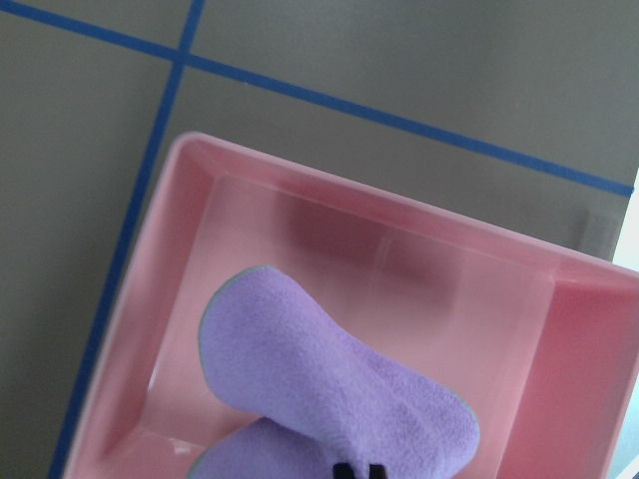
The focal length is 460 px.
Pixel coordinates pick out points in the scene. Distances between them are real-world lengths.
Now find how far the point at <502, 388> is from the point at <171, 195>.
About 31.3 cm
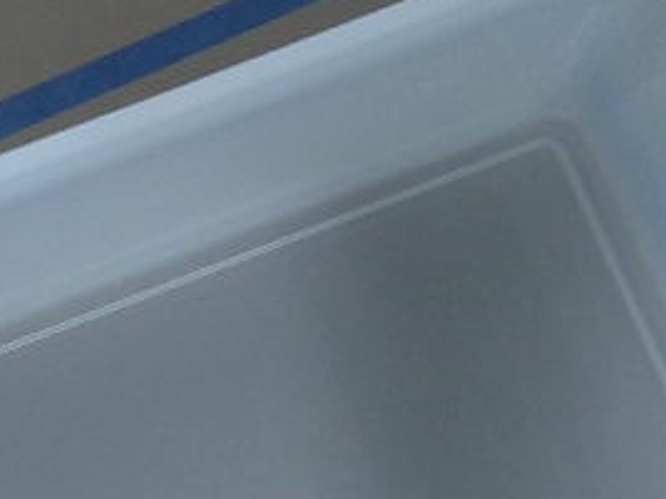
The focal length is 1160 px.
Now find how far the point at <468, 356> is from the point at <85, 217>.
About 11.0 cm
